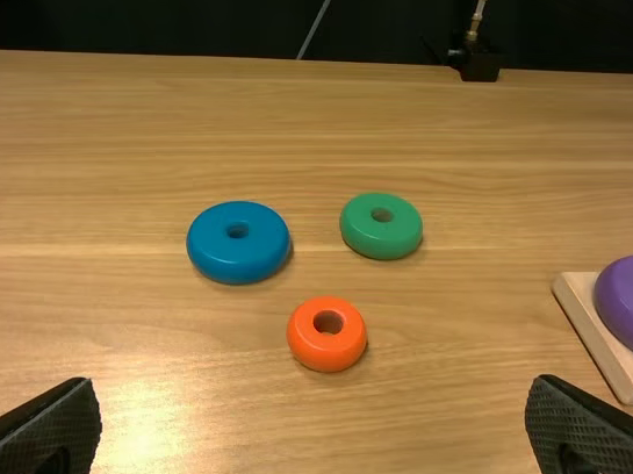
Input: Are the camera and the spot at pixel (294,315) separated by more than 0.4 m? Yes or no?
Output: No.
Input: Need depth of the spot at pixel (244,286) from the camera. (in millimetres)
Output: In this image, the depth of the spot at pixel (244,286) is roughly 284 mm.
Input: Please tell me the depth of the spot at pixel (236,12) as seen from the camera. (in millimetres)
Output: From the lens, the spot at pixel (236,12) is about 608 mm away.
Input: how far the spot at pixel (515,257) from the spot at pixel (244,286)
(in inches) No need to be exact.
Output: The vector from the spot at pixel (515,257) to the spot at pixel (244,286) has a length of 8 in.
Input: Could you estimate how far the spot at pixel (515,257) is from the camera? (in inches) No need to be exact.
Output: From the viewpoint of this photo, the spot at pixel (515,257) is 13 in away.
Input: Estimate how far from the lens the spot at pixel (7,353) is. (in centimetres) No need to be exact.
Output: In camera coordinates, the spot at pixel (7,353) has a depth of 23 cm.
